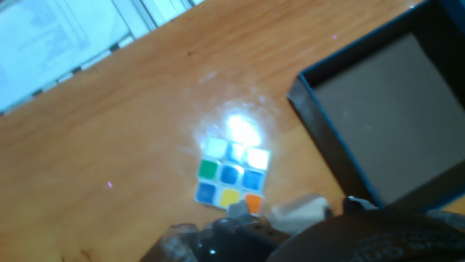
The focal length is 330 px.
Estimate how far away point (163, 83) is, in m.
0.335
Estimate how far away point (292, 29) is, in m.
0.341
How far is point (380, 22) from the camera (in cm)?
34.0
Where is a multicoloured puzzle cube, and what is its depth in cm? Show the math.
Position in the image: (235, 164)
Opposite edges: (198, 168), (264, 184)
Size in the image = √((264 − 198)² + (184 − 168)²) = 68 px
Actual size ≈ 5.5 cm
Depth = focal length × actual size / size in the image = 330 × 5.5 / 68 = 26.7 cm
